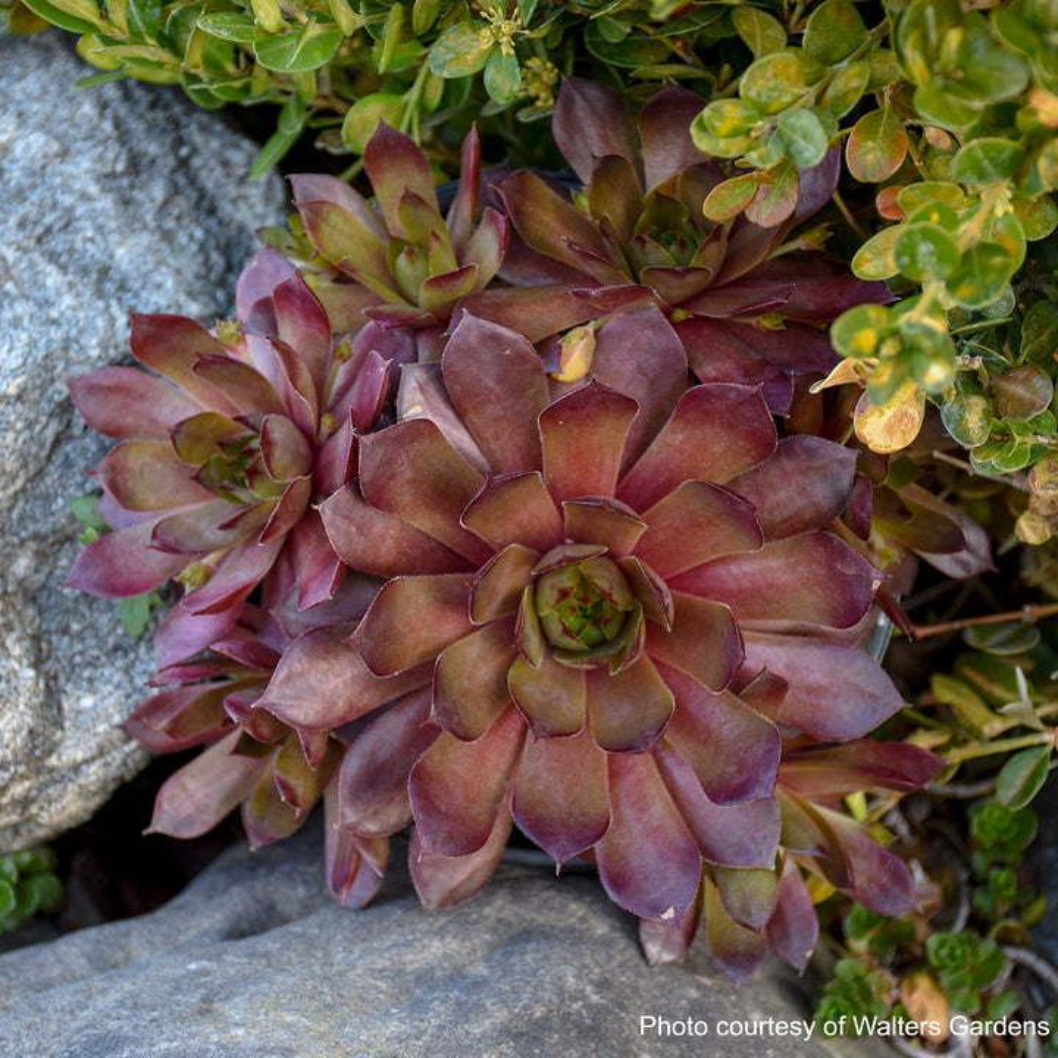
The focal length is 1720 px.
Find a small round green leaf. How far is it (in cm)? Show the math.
Location: (299, 49)
Edge pixels: (257, 58), (344, 38)
Apparent span = sqrt((344 - 257)**2 + (58 - 38)**2) = 89 px
Actual span ~ 1.9 cm
Distance from the camera = focal length * actual span / apparent span = 1720 * 1.9 / 89 = 36.7 cm
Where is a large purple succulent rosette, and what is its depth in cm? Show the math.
Location: (601, 637)
Edge pixels: (448, 343), (795, 960)
Apparent span = sqrt((795 - 448)**2 + (960 - 343)**2) = 708 px
Actual span ~ 15.0 cm
Distance from the camera = focal length * actual span / apparent span = 1720 * 15.0 / 708 = 36.4 cm
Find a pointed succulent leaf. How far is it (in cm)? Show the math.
Location: (789, 584)
Edge pixels: (672, 584), (877, 584)
Apparent span = 877 - 672 = 205 px
Actual span ~ 4.4 cm
Distance from the camera = focal length * actual span / apparent span = 1720 * 4.4 / 205 = 36.9 cm
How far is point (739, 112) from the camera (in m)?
0.321
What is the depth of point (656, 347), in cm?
36.4
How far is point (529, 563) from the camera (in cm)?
36.3
